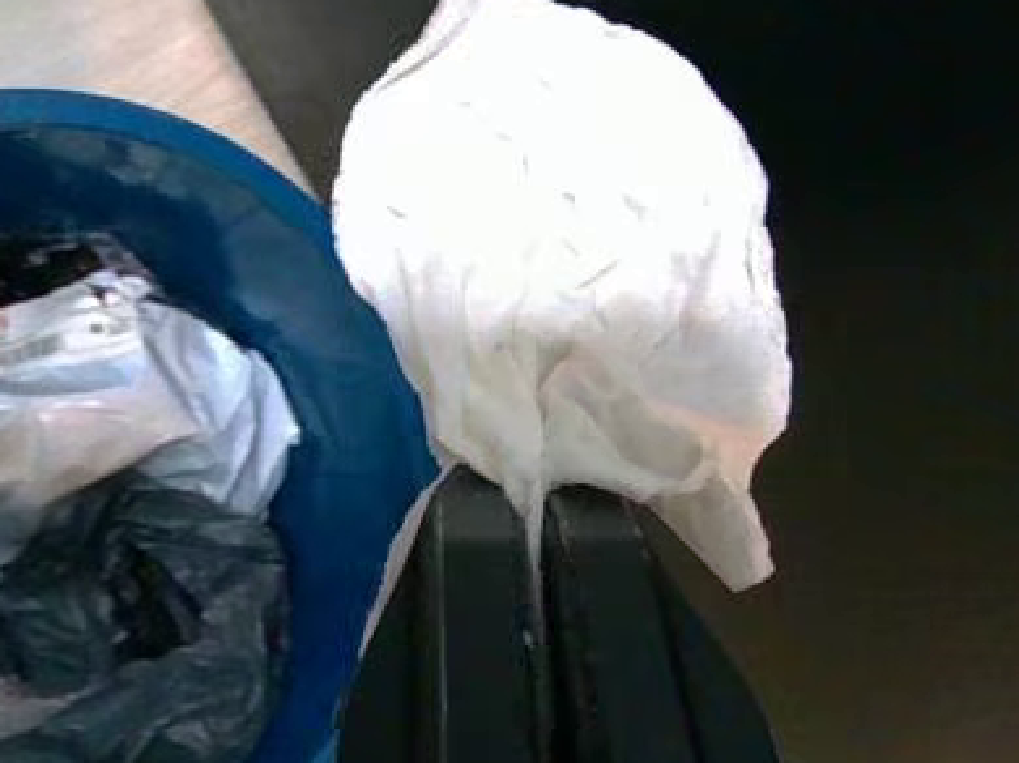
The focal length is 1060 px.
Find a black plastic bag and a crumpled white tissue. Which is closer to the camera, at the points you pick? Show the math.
Black plastic bag: at (92, 704), depth ≈ 43.6 cm
Crumpled white tissue: at (568, 262), depth ≈ 11.2 cm
Depths: 11.2 < 43.6
Closer: crumpled white tissue
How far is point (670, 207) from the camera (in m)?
0.115
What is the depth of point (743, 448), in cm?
11.2
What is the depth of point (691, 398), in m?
0.109
